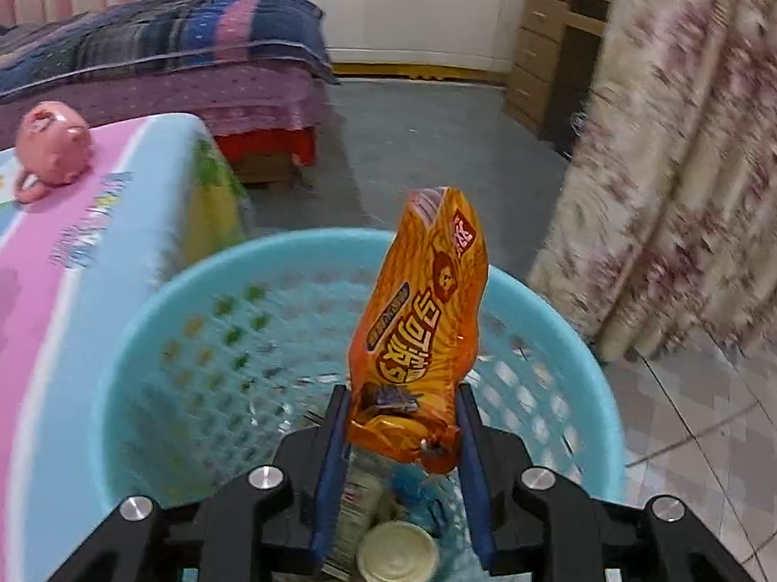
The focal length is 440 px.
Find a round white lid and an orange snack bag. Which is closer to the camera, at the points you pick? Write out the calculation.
Round white lid: at (395, 554), depth ~ 29.3 cm
Orange snack bag: at (411, 353), depth ~ 12.1 cm
Compare the depths: 12.1 < 29.3
Closer to the camera: orange snack bag
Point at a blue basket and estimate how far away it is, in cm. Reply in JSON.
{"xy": [238, 349], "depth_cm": 27.2}
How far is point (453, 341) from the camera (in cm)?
12.5
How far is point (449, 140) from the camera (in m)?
1.726
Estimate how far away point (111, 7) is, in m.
1.914
